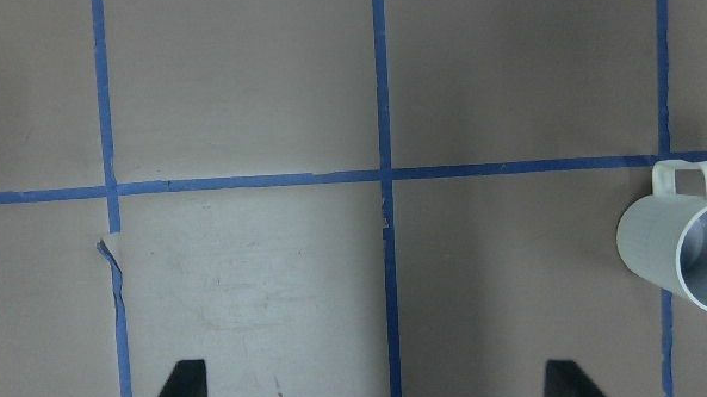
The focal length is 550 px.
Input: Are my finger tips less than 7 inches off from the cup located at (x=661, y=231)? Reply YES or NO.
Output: NO
